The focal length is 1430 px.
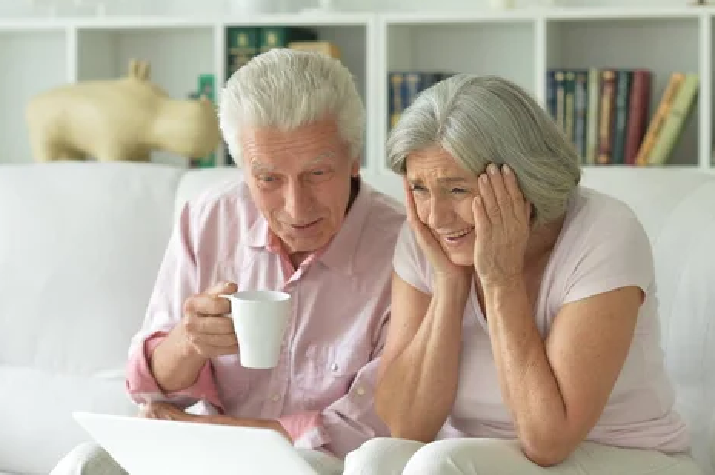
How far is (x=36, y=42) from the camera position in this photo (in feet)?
13.4

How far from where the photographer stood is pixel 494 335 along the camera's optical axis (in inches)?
74.4

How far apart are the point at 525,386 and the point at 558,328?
0.29 ft

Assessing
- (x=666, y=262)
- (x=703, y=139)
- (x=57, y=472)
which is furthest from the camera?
(x=703, y=139)

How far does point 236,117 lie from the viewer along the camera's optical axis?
2.08 m

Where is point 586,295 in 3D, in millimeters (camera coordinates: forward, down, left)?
(1838, 75, -296)

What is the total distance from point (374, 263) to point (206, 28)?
72.8 inches

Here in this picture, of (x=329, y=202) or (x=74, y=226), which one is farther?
(x=74, y=226)

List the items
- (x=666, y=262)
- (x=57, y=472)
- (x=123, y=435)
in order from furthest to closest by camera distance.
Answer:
(x=666, y=262)
(x=57, y=472)
(x=123, y=435)

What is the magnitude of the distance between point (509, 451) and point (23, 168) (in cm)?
136

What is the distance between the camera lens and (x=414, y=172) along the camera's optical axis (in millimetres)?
1931

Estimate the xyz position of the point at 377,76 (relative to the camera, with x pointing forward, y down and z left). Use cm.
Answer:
(360, -41, -5)

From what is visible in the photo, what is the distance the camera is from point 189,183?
2.65 metres

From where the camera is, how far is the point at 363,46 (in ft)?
12.7

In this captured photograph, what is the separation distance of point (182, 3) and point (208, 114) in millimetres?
947

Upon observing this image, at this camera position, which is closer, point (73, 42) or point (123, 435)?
point (123, 435)

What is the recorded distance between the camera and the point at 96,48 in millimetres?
3929

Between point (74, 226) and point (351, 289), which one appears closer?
point (351, 289)

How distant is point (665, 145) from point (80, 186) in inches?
58.3

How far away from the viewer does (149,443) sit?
149 cm

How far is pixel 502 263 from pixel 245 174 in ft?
1.46

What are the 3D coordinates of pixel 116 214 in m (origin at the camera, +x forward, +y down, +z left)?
(2.65, -0.04, 0.45)

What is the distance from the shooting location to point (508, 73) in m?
3.78
